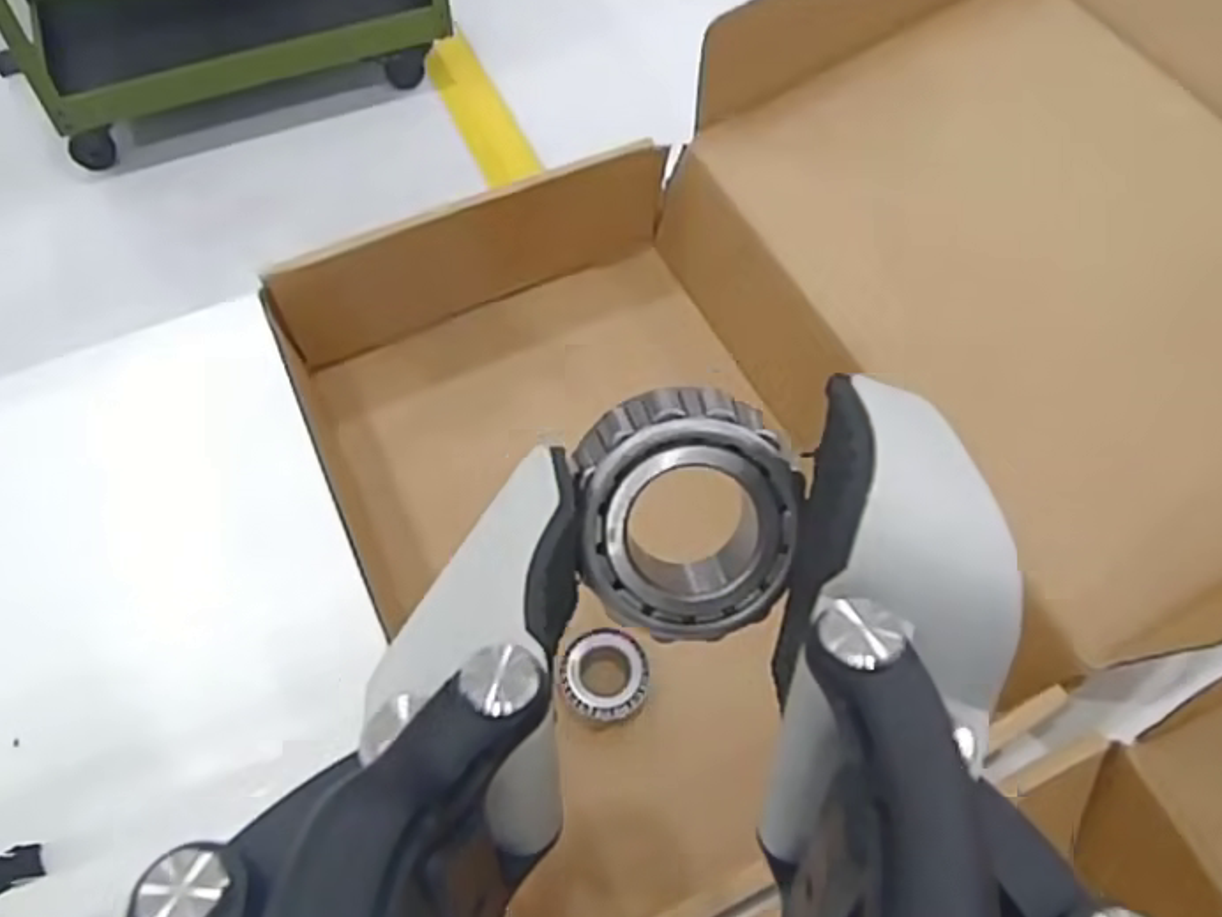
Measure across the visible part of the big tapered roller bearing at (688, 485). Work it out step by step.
True size ≈ 3.9 cm
Edges: (682, 386), (699, 642)
Apparent size = √((699 - 682)² + (642 - 386)²) = 257 px
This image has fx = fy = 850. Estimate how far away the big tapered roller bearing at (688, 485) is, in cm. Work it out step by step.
Distance from the camera = focal length · true size / apparent size = 850 · 3.9 / 257 = 12.9 cm
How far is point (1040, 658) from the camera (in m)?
0.301
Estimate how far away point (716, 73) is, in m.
0.403
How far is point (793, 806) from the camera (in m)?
0.090
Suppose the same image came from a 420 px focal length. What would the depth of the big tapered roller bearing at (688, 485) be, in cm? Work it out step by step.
Distance from the camera = focal length · true size / apparent size = 420 · 3.9 / 257 = 6.4 cm
